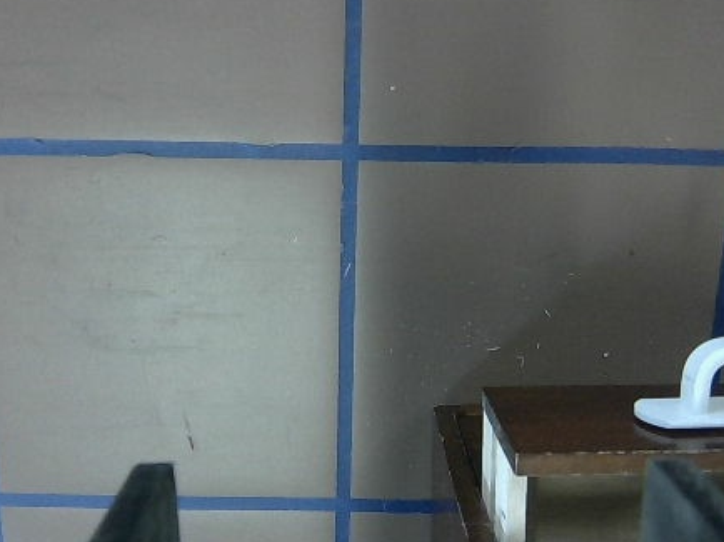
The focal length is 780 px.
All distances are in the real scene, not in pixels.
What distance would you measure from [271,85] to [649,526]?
37.7cm

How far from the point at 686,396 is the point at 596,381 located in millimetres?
169

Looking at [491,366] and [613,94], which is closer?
[613,94]

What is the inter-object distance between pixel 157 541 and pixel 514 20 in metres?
0.401

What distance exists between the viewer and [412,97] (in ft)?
1.536

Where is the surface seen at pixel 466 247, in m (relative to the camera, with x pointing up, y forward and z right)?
(0.015, 0.488, 0.065)

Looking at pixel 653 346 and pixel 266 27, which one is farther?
pixel 653 346

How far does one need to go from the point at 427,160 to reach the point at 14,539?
0.379m

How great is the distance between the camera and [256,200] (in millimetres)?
481

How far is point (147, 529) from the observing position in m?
0.124

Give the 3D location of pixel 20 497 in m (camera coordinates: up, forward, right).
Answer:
(-0.154, 0.523, -0.231)

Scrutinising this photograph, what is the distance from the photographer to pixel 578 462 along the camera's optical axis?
310 mm

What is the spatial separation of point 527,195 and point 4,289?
0.334 metres

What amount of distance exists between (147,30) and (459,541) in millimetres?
335

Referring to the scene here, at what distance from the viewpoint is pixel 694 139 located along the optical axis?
0.475 meters

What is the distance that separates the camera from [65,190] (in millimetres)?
478

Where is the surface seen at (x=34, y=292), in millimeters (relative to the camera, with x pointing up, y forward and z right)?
(-14, 492, -208)

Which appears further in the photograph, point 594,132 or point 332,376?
point 332,376

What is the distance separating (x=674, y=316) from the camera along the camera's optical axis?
0.499 m

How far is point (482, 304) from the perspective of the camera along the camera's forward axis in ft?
1.628

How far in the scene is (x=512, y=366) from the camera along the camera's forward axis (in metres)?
0.506
